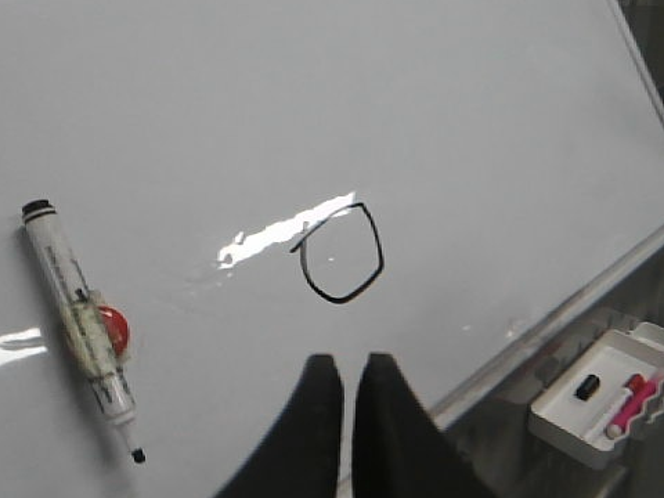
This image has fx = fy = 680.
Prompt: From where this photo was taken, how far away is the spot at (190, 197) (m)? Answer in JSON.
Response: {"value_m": 0.401}

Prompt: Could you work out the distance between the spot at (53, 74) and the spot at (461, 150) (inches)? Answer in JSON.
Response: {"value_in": 12.9}

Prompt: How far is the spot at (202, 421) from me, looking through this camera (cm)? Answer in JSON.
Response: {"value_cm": 37.8}

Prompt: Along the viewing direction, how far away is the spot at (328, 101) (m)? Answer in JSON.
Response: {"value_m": 0.484}

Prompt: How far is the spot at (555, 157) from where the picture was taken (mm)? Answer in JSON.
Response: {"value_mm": 650}

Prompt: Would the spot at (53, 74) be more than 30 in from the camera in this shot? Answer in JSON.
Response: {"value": false}

